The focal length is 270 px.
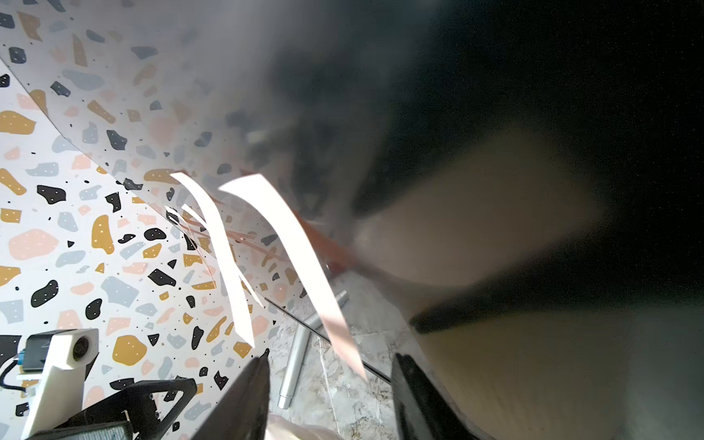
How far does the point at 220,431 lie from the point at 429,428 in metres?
0.049

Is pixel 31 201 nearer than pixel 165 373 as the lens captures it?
Yes

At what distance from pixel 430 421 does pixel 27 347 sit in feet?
1.209

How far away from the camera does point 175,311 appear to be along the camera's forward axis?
624mm

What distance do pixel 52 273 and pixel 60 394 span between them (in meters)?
0.416

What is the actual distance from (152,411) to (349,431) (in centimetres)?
33.8

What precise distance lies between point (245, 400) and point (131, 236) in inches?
26.70

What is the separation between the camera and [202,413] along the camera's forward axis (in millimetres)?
659

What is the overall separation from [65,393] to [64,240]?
0.425m

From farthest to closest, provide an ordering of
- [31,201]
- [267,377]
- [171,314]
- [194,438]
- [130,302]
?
[171,314]
[130,302]
[31,201]
[267,377]
[194,438]

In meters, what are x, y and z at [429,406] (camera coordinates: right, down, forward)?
(0.019, 0.044, 0.072)

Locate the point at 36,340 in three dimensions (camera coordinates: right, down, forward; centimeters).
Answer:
(-29.6, 10.6, 23.5)

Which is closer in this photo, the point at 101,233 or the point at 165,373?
the point at 101,233

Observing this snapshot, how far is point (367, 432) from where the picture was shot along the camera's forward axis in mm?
471

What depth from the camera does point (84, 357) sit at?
9.64 inches

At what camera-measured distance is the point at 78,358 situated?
0.237 meters

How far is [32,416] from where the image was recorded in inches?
7.88

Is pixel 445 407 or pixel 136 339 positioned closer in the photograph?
pixel 445 407

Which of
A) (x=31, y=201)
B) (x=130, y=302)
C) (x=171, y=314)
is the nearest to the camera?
(x=31, y=201)

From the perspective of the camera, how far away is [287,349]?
2.250 feet

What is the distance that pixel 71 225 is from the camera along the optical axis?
50.0 centimetres

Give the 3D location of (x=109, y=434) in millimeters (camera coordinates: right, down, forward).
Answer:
(-184, 151, 195)

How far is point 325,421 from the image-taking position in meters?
0.526
